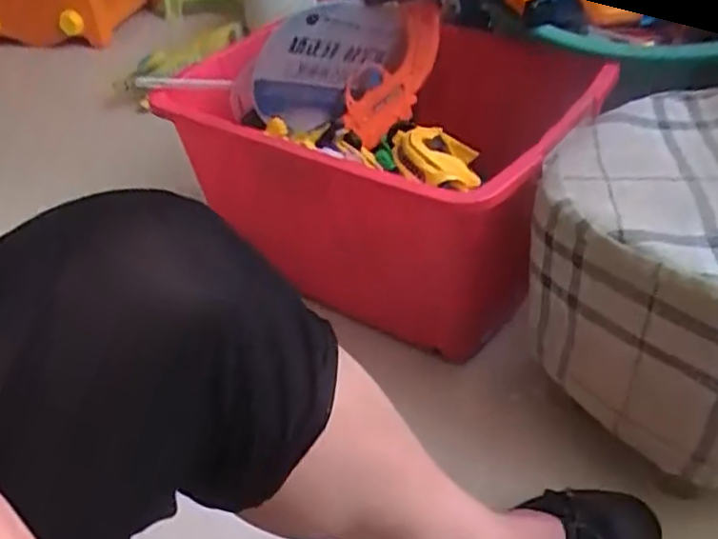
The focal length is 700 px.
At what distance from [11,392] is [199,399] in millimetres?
99

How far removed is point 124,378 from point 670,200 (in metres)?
0.435

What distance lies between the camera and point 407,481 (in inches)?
18.92

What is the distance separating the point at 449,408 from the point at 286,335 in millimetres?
427

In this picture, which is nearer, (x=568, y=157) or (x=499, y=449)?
(x=568, y=157)

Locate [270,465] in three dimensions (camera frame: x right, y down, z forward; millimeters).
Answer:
(-47, 104, 370)

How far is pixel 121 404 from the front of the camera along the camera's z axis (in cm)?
34.9

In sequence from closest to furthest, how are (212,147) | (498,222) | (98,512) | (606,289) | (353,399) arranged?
(98,512)
(353,399)
(606,289)
(498,222)
(212,147)

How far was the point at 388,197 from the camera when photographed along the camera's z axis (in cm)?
66.0

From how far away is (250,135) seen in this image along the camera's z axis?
2.412 ft

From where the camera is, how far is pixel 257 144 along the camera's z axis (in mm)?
729

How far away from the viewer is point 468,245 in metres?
0.672

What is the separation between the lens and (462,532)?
51.5 centimetres

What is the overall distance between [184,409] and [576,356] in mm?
387

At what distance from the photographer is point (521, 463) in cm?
73.8

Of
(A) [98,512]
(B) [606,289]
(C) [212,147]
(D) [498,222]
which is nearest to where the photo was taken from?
(A) [98,512]

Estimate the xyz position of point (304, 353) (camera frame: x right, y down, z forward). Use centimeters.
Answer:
(-3.0, 4.6, 37.9)

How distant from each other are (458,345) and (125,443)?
514mm

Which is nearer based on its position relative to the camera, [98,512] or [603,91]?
[98,512]

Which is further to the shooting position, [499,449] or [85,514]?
[499,449]

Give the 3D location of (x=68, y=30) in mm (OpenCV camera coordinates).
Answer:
(-659, -540, 1578)

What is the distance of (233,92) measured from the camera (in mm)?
851

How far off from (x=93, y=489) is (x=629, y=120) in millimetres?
486
